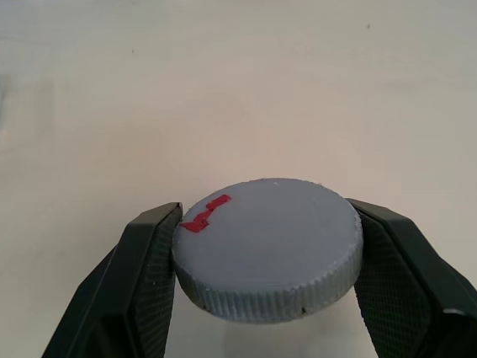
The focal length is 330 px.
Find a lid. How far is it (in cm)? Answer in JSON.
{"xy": [269, 247], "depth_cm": 7.7}
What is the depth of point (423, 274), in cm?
6.1
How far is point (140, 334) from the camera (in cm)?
6.1
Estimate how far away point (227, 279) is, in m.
0.070
